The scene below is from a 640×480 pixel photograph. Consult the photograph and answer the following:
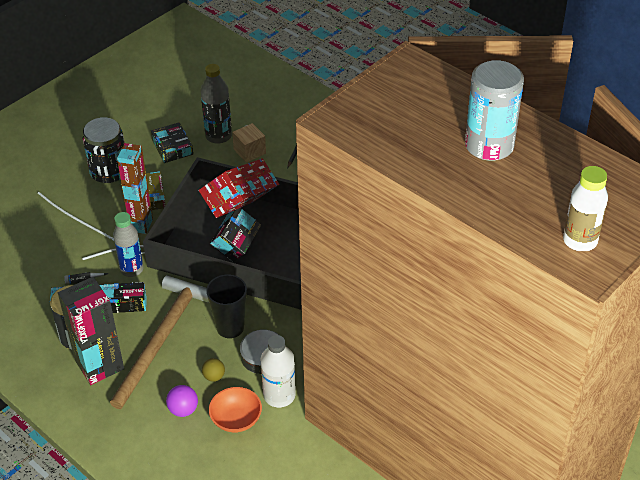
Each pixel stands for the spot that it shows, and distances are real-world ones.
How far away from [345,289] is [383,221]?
20.4 cm

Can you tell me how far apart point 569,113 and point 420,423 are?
6.845 ft

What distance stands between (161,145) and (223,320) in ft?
1.805

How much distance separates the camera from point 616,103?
167.6 cm

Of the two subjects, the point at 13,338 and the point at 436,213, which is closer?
the point at 436,213

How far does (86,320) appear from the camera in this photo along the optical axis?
2100 mm

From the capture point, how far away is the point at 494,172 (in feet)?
5.190

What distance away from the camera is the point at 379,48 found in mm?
4431

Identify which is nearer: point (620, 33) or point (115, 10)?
point (115, 10)

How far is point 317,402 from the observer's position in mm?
2094

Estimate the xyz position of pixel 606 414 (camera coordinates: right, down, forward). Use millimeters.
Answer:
(413, 251, 1729)

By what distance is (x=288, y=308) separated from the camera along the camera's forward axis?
2343 mm

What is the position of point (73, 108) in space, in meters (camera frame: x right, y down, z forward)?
(-0.567, -0.302, 2.762)

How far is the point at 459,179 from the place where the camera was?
1.573m

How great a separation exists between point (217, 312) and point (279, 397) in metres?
0.203

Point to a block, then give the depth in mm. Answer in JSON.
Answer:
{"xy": [249, 142], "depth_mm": 2599}

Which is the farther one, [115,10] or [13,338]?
[115,10]

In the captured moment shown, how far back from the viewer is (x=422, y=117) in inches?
65.31
